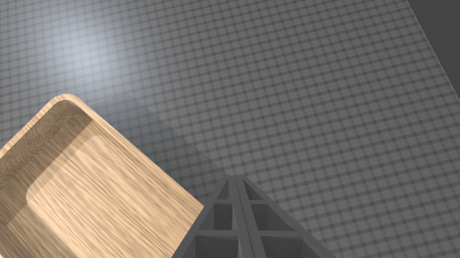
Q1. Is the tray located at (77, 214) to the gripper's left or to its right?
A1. left

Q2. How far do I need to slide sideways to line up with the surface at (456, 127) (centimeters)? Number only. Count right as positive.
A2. 18.2

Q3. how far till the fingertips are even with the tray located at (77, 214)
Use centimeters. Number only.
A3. 9.7

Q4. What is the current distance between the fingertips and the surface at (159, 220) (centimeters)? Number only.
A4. 13.0

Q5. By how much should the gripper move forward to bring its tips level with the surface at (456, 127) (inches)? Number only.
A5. 4.9

